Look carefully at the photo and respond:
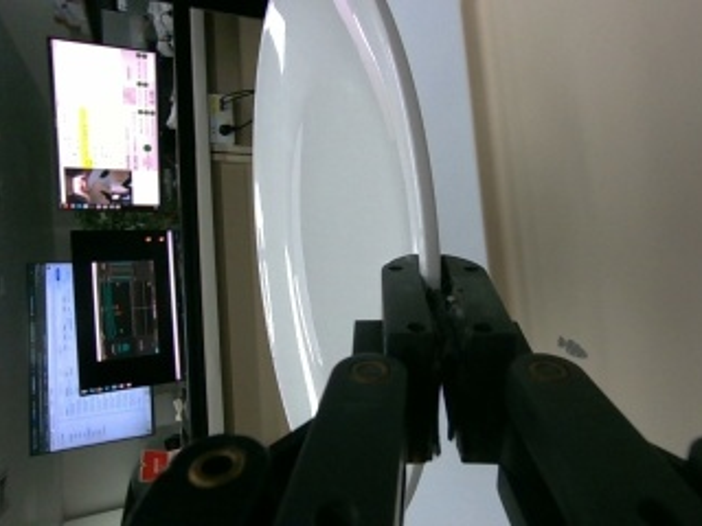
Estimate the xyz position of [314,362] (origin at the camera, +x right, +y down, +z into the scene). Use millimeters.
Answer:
(-18, 51, 247)

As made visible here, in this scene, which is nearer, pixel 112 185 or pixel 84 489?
pixel 112 185

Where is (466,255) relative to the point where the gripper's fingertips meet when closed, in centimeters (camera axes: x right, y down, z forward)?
(6.4, -1.2, 22.6)

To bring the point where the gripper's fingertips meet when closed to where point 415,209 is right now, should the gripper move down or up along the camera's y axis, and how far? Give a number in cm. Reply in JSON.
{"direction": "up", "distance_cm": 2.0}

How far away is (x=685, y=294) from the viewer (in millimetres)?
187

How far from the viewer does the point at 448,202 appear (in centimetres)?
35.6

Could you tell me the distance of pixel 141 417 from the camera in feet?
12.950

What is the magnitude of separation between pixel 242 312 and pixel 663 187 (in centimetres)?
148.3

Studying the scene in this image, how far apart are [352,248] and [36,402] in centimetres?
452.1

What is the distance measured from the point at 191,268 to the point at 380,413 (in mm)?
1124

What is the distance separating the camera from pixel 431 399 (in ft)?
0.272

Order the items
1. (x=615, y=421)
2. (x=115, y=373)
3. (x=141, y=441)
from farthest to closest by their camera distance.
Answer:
(x=141, y=441)
(x=115, y=373)
(x=615, y=421)

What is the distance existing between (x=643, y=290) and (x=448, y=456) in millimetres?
216

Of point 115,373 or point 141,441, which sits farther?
point 141,441

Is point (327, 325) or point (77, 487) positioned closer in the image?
point (327, 325)

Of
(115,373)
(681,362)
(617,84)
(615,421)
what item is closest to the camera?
(615,421)

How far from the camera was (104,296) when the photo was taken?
1797 millimetres

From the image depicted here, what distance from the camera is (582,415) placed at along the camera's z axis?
0.060 m

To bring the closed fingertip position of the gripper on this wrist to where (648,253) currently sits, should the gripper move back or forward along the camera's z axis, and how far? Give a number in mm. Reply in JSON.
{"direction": "forward", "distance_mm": 91}

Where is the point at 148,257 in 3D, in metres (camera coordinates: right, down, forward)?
(-0.760, -0.021, 1.851)

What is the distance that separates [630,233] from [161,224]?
6.141ft

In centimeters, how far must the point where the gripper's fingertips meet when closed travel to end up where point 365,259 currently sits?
8.8

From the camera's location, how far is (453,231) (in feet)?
1.157

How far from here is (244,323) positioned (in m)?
1.580

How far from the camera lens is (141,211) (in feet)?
6.060

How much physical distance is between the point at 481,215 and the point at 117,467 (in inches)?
197.74

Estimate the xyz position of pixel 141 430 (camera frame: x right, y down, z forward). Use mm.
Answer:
(-1678, 1354, 3951)
